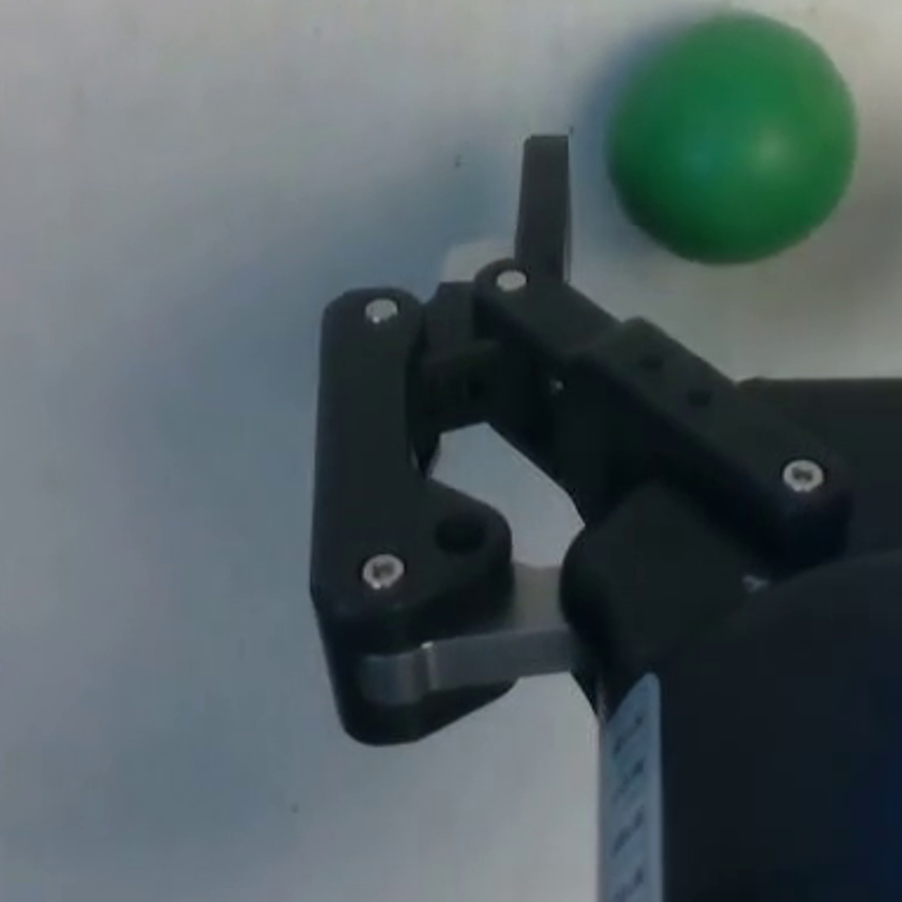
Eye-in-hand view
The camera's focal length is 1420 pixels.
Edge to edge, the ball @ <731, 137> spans 1.7 in.
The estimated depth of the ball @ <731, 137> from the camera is 9.3 in.
